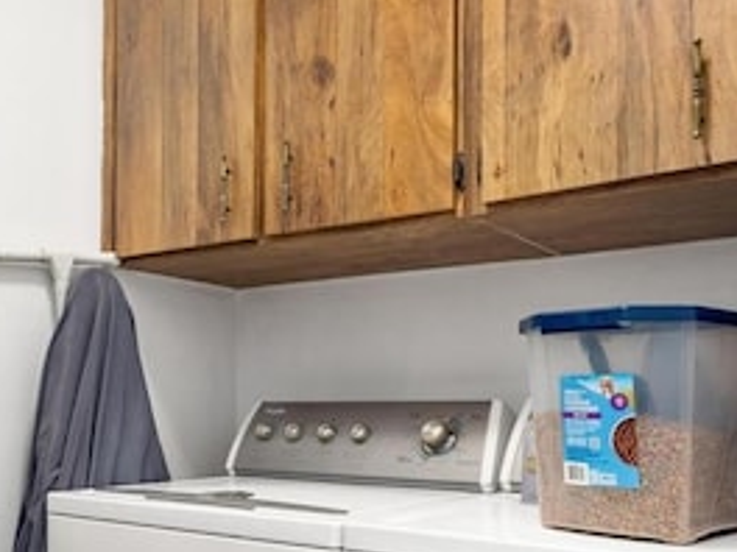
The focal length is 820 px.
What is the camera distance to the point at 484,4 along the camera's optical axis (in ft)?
4.76

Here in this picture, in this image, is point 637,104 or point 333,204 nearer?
point 637,104

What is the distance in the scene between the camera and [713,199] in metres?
1.35

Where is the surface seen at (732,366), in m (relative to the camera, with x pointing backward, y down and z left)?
(-1.12, 0.13, -0.47)

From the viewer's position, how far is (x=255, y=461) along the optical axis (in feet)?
5.89

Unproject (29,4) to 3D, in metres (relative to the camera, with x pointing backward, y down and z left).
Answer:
(-1.75, -0.55, 0.71)

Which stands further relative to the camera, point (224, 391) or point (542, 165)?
point (224, 391)

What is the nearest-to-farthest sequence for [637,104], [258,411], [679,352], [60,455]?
[679,352], [637,104], [60,455], [258,411]

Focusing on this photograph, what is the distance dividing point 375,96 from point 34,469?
0.98 m

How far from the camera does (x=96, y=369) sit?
1.63 metres

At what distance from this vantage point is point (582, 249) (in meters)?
1.68

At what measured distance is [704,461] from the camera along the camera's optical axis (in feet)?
3.39

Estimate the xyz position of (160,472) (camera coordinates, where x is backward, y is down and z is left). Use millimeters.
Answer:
(-1696, 426, 450)

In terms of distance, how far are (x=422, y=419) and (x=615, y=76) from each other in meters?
0.70

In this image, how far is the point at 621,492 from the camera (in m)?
1.03

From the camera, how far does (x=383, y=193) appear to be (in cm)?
151

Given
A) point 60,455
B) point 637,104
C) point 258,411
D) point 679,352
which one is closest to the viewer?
point 679,352

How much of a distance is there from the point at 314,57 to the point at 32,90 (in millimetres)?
601

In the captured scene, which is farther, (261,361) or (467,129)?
(261,361)

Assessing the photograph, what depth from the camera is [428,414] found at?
5.36 ft

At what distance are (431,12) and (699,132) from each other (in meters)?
0.51

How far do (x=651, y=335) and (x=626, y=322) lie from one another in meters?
0.04

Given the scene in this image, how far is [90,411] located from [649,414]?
3.53 ft
